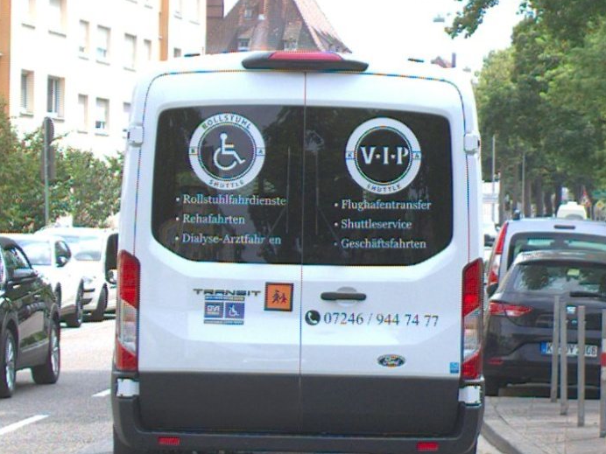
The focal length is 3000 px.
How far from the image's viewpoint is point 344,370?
1519 cm

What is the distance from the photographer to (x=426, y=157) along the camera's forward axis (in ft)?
50.0

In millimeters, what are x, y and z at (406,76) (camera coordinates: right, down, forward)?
(529, -768, 15371)

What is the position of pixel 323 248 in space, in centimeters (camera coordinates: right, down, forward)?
(10, 11, 1524)

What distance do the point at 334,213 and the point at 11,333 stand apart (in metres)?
13.1

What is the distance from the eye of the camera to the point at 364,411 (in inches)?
596

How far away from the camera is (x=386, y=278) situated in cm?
1525

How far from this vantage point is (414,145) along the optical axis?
1557 cm

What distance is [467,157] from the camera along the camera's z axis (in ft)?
50.3

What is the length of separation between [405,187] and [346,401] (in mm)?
1123

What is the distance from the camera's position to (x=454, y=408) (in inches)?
598

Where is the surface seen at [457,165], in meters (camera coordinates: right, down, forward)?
(0.79, -0.31, 15.38)

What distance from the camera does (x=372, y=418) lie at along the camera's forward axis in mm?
15134

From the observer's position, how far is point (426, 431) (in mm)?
15261
